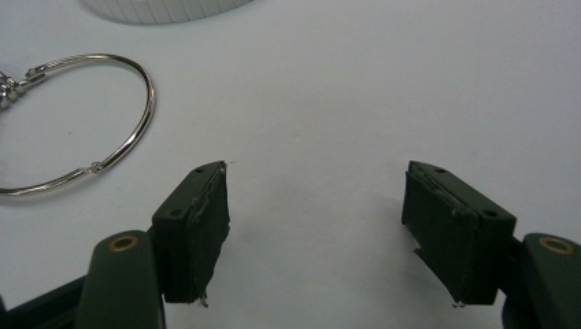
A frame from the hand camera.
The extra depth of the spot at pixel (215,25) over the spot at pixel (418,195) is 95 millimetres.
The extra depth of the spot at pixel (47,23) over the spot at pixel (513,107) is 57 millimetres.
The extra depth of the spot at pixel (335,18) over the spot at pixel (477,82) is 31 millimetres.
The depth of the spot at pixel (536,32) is 158 millimetres.
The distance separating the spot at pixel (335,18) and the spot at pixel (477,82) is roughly 85 millimetres.
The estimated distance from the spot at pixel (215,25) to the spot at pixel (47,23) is 114 millimetres.
